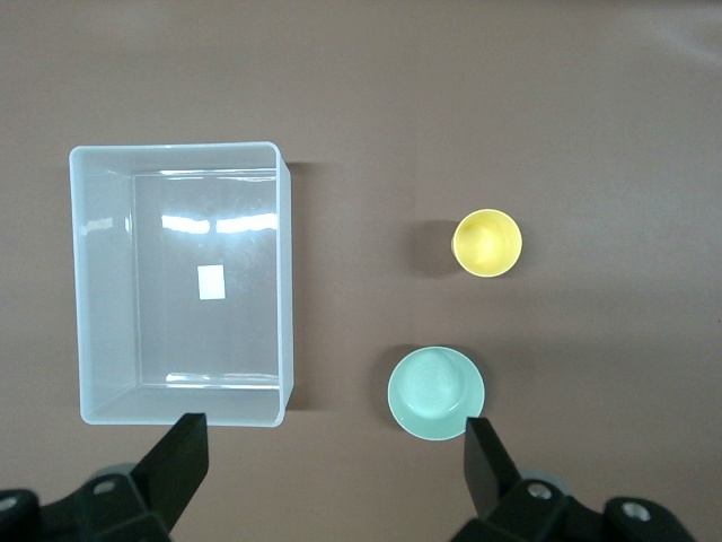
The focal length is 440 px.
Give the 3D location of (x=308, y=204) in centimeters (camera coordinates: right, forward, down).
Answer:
(-7.4, 58.2, -9.4)

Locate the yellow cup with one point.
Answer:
(489, 243)

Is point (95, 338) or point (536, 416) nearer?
point (95, 338)

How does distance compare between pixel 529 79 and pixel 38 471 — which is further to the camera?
pixel 38 471

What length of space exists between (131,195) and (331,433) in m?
0.423

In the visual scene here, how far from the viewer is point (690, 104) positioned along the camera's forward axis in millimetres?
556

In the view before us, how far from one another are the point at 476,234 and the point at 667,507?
1.472 feet

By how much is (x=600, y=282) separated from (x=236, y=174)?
504mm

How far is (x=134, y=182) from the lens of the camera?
59.1 centimetres

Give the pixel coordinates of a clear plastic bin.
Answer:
(282,282)

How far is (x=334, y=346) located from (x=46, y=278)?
411mm

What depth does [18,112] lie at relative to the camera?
0.591 metres

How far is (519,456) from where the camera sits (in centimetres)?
58.8

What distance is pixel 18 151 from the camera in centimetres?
59.4

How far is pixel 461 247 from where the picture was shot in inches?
22.58

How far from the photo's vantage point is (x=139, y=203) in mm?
592

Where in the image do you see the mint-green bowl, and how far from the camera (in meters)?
(436, 393), 0.587 meters

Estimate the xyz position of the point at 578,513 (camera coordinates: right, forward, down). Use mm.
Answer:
(51, 103, 57)

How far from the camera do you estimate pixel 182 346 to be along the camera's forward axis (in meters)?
0.599

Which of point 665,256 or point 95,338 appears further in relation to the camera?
point 665,256
